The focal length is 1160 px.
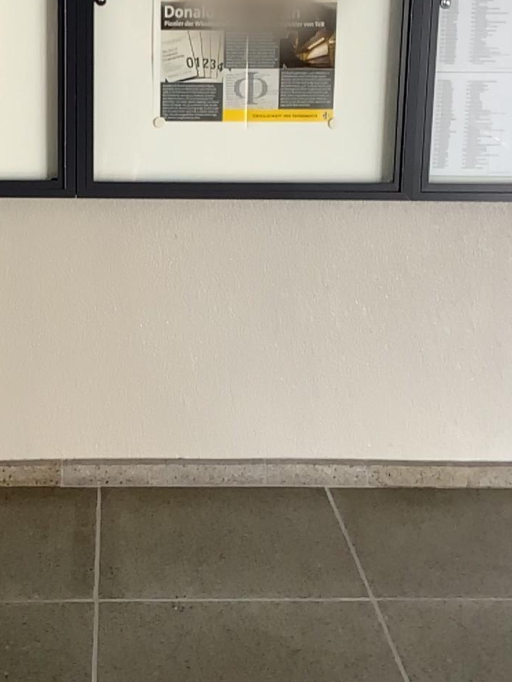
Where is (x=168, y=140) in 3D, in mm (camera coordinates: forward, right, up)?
(3265, -248, 571)

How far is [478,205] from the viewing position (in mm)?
3427

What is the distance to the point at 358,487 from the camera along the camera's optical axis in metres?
3.57

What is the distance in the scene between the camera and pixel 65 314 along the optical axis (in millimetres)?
3376

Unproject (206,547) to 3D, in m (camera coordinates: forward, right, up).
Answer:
(3.16, -0.13, -0.54)

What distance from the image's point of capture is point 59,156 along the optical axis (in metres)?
3.24

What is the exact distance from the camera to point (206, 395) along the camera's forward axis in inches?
138

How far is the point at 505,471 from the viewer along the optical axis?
3.66m

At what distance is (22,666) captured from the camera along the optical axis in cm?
260

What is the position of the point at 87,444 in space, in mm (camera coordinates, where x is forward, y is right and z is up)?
(3503, -506, -307)

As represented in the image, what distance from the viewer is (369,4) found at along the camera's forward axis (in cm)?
321

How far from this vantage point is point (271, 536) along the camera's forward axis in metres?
3.25
